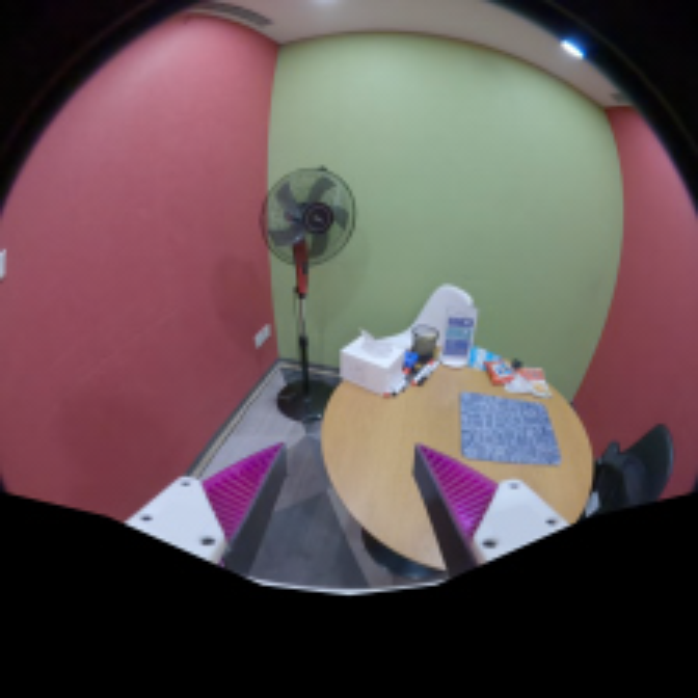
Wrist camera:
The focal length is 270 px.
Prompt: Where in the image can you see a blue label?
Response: 459,328

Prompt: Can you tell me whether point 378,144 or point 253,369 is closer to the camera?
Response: Of point 378,144 and point 253,369, the camera is closer to point 378,144.

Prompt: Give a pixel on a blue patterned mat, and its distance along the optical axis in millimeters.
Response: 506,425, 622 millimeters

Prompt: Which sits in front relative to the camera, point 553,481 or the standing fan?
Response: Between the standing fan and point 553,481, the nearer to the camera turns out to be point 553,481.

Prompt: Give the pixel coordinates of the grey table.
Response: I can't find the grey table in this picture.

